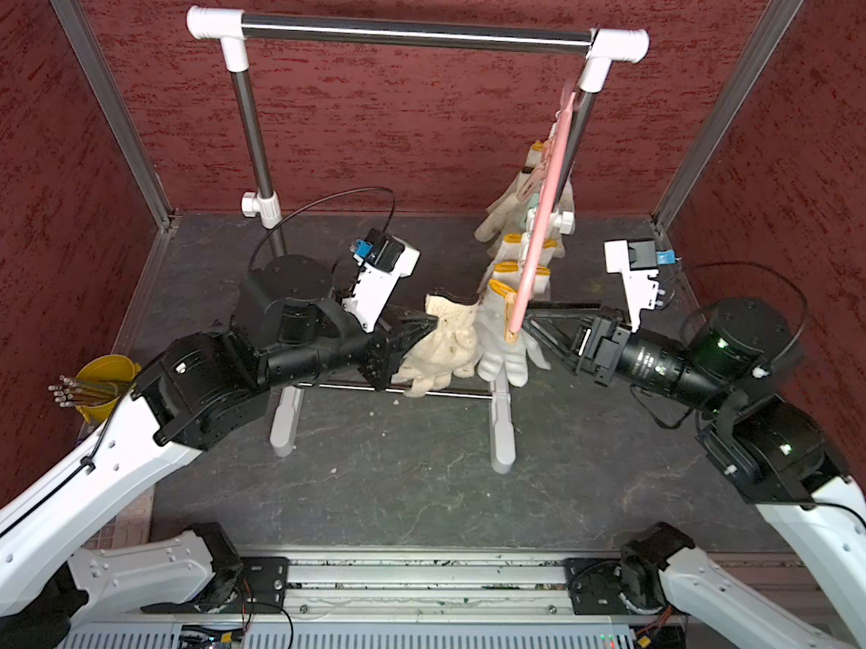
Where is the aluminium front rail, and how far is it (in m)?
(399, 587), 0.766 m
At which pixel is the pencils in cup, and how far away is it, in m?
(68, 392), 0.754 m
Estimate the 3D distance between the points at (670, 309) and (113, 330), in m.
1.139
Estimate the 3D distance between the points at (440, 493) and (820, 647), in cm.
47.7
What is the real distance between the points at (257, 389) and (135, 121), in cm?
85.6
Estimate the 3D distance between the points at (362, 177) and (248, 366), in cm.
78.5
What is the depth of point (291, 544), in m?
0.795
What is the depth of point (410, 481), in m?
0.857
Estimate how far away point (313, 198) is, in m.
1.236
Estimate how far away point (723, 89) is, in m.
1.000
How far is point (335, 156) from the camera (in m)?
1.126
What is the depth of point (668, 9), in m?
0.889
